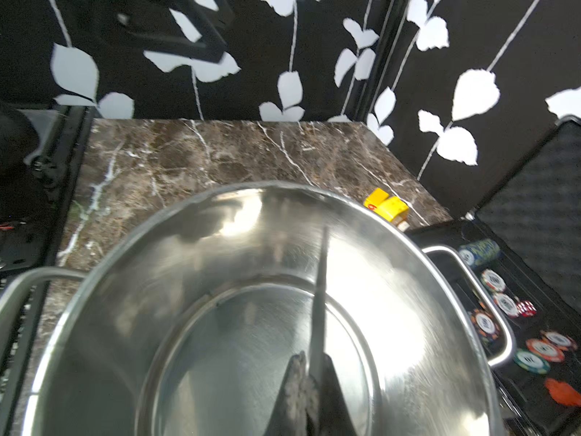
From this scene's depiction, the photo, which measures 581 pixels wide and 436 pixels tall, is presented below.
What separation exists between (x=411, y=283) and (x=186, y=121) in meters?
0.599

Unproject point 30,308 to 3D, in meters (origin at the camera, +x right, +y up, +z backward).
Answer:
(-0.297, -0.097, -0.299)

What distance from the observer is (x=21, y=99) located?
543 millimetres

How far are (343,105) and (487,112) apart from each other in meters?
0.414

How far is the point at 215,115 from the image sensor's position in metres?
0.684

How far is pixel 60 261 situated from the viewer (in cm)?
33.8

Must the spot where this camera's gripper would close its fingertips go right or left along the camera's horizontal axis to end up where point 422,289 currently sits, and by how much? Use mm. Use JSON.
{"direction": "right", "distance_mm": 112}

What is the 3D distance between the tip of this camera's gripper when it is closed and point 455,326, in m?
0.153

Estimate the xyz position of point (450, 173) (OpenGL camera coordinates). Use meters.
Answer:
(0.387, 0.099, -0.563)

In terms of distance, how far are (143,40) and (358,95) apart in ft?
2.381

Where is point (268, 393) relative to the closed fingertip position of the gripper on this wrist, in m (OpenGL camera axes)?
(-0.031, -0.129, -0.176)

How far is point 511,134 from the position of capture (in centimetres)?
44.1

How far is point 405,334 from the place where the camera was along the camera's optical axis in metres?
0.231

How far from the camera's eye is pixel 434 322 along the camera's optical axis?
0.200 meters

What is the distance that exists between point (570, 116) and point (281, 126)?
0.566 m

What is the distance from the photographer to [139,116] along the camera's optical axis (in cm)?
63.0

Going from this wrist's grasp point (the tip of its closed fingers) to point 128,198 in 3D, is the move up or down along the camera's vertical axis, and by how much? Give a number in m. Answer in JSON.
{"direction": "up", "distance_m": 0.082}

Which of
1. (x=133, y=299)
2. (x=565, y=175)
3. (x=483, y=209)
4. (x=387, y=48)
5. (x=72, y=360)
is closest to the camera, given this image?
(x=72, y=360)

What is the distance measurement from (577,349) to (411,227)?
0.950 feet

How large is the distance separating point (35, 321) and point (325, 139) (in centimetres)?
62.2

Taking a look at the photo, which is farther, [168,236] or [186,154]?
[186,154]

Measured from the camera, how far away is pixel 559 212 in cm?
36.5

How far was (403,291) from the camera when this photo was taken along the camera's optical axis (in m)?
0.229

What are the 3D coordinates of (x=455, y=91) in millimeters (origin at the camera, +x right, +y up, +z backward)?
(374, 265, -531)

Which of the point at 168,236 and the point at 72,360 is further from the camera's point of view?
the point at 168,236

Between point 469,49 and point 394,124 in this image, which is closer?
point 469,49

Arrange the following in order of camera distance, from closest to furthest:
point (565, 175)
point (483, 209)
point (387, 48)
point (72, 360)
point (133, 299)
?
point (72, 360) < point (133, 299) < point (565, 175) < point (483, 209) < point (387, 48)
